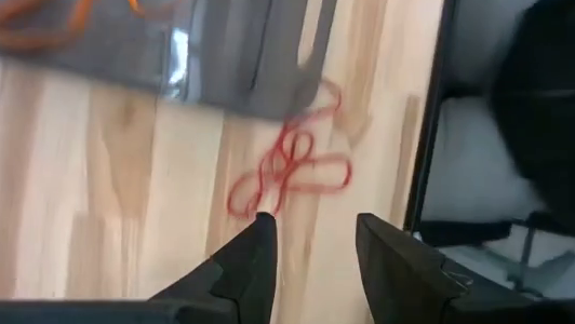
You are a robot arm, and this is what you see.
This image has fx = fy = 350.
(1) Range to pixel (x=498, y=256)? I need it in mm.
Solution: The camera is 411mm from pixel (x=498, y=256).
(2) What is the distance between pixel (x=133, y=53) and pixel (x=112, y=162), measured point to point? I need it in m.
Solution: The distance is about 0.072m.
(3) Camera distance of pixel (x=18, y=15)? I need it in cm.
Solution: I'd say 19.5cm.
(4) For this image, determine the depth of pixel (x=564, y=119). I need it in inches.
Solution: It's about 17.0in away.
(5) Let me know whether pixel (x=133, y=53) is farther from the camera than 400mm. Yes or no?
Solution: no
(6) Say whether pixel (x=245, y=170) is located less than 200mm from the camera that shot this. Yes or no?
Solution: no
